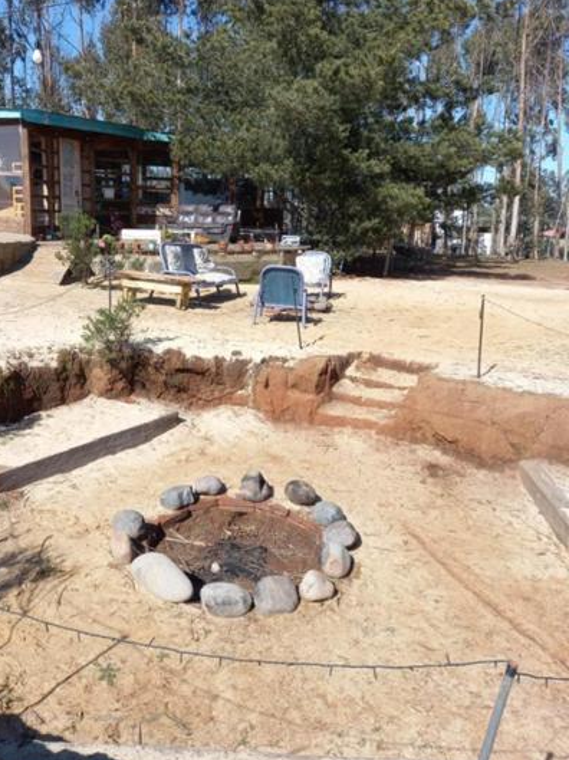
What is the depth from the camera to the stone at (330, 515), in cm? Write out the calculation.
Edges: (311, 519), (341, 508)
True size parallel to the image plane ~ 22.6 cm
Size in pixels = sqrt((341 - 311)**2 + (519 - 508)**2) = 32 px
Focal length ~ 650 px
Distance = focal length * true size / size in pixels = 650 * 22.6 / 32 = 459.1 cm
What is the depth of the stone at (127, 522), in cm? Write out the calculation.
Edges: (112, 524), (146, 524)
True size parallel to the image plane ~ 22.6 cm
Size in pixels = 146 - 112 = 34 px
Distance = focal length * true size / size in pixels = 650 * 22.6 / 34 = 432.1 cm
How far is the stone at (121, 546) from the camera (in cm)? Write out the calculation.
Edges: (121, 532), (121, 565)
True size parallel to the image plane ~ 21.2 cm
Size in pixels = 565 - 532 = 33 px
Distance = focal length * true size / size in pixels = 650 * 21.2 / 33 = 417.6 cm
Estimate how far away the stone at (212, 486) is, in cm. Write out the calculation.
Edges: (192, 486), (226, 486)
True size parallel to the image plane ~ 25.7 cm
Size in pixels = 226 - 192 = 34 px
Distance = focal length * true size / size in pixels = 650 * 25.7 / 34 = 491.3 cm
